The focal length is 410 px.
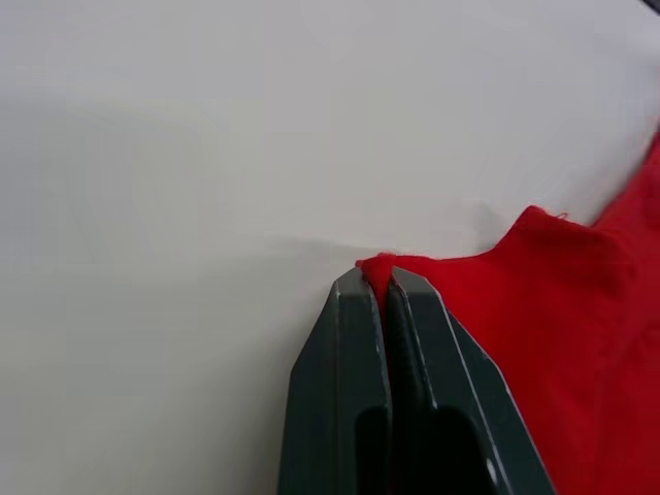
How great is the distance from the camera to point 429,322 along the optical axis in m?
0.07

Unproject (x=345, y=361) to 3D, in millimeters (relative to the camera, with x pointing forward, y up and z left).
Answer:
(61, -17, -2)

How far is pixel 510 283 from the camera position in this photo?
11.5cm

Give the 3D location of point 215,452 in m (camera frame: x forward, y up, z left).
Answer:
(0.080, -0.041, 0.023)

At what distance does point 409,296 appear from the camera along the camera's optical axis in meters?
0.07

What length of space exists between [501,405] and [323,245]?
66mm

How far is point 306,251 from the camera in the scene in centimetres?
11.1

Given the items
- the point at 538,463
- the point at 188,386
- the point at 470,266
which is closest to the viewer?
the point at 538,463

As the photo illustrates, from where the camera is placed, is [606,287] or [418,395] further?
[606,287]

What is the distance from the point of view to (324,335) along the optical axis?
67 millimetres

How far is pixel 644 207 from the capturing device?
0.17m

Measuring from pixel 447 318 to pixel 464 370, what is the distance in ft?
0.03

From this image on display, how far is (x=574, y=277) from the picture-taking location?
0.385 feet

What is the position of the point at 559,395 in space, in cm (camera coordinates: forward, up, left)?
(9.3, -3.5, -5.3)

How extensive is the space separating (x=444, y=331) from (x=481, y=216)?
79 millimetres

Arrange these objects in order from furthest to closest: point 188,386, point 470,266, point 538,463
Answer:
1. point 470,266
2. point 188,386
3. point 538,463

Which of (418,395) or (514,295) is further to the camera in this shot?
(514,295)

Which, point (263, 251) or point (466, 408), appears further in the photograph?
point (263, 251)

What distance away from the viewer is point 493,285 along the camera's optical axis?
0.11 m

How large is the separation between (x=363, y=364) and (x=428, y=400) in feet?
0.03

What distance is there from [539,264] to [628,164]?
5.14 inches

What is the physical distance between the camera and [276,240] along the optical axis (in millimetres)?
110
